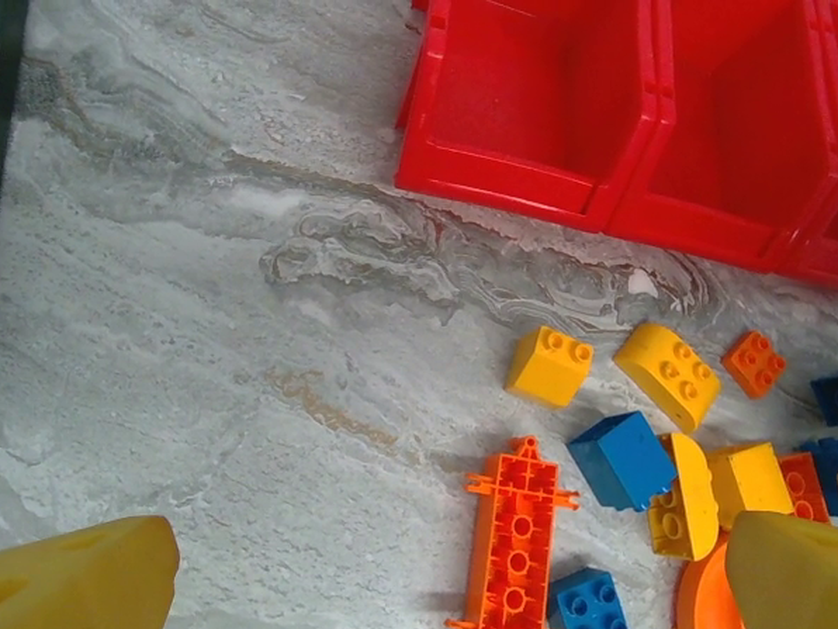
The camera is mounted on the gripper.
the orange brick at pixel [751, 362] along-axis offset from the fingertips	0.235 m
the orange brick at pixel [751, 362] lateral side vs the fingertips	Right
the small blue brick at pixel [623, 460] left/right of gripper	Right
the small blue brick at pixel [623, 460] range from camera	0.274 m
